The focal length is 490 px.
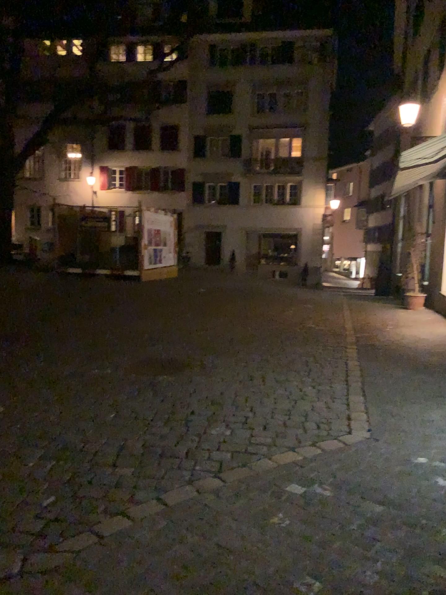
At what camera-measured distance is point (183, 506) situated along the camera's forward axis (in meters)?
2.66

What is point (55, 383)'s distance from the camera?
466 cm

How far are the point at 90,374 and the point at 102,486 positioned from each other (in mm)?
2217

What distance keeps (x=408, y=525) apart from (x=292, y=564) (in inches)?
27.0

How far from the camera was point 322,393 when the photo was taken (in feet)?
14.9

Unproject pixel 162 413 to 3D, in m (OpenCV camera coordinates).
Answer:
(-0.48, 1.00, 4.02)

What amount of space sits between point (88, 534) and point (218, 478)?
84cm

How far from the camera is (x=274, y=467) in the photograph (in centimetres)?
312

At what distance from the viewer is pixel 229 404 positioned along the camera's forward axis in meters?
4.26

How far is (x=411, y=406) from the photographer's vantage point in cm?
416

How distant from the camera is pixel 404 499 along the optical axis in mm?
2717

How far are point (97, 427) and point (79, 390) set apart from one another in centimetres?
87

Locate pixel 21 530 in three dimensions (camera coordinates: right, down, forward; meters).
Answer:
(-1.00, 1.18, 2.44)

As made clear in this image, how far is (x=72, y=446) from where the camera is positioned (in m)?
3.39

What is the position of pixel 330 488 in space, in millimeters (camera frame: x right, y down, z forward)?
(624, 1140, 2854)

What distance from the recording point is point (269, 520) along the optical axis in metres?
2.53
